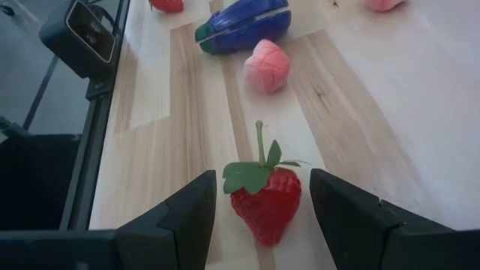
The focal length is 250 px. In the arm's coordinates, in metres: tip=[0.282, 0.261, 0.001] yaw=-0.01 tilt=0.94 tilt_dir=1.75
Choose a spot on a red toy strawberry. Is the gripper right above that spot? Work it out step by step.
Red toy strawberry: pixel (264, 196)
Going straight down, the gripper lands at: (264, 177)
Error right in the picture ≈ 0.000 m
Error up in the picture ≈ -0.010 m
Picture right, in the arm's axes = (cos(yaw), sin(yaw)) = (cos(-0.01), sin(-0.01)) = (1.000, -0.010)
Picture up, in the arm's axes = (-sin(yaw), cos(yaw)) = (0.010, 1.000)
Move = error right × picture right + error up × picture up = 0.000 × (1.000, -0.010) + (-0.010) × (0.010, 1.000) = (0.000, -0.010) m
New position = tip + move = (0.282, 0.261) + (0.000, -0.010) = (0.282, 0.251) m
Length of the move = √(0.000² + (-0.010)²) = 0.010 m
Lined up (within 0.02 m)? 0.010 < 0.02, so yes
